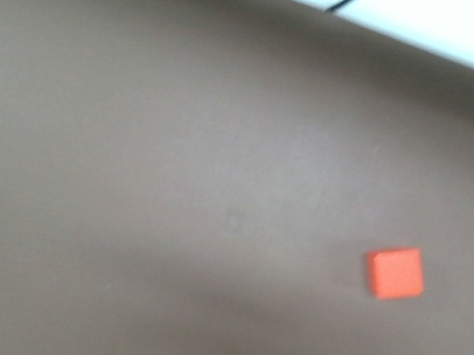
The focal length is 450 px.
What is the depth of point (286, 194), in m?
0.547
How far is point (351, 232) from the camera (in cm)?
54.8
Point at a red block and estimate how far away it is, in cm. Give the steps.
Pixel: (394, 270)
Edges: (369, 275), (421, 271)
Size in the image = √((421 − 369)² + (275 − 271)²) = 52 px
Actual size ≈ 5.9 cm
Depth = focal length × actual size / size in the image = 450 × 5.9 / 52 = 51.1 cm
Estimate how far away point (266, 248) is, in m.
0.548
